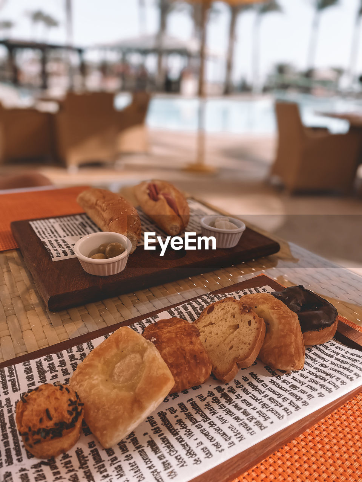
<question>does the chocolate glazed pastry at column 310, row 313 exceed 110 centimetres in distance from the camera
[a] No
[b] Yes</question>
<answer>[a] No</answer>
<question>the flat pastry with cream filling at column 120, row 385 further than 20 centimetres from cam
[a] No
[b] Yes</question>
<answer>[b] Yes</answer>
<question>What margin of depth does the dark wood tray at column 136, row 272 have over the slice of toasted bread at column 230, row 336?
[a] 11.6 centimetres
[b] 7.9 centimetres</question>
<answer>[a] 11.6 centimetres</answer>
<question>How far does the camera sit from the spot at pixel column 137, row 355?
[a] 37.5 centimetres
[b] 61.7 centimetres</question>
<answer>[a] 37.5 centimetres</answer>
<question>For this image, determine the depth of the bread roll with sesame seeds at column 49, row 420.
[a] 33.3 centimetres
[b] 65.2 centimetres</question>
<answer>[a] 33.3 centimetres</answer>
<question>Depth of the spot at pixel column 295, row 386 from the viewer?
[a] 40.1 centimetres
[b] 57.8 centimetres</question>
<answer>[a] 40.1 centimetres</answer>
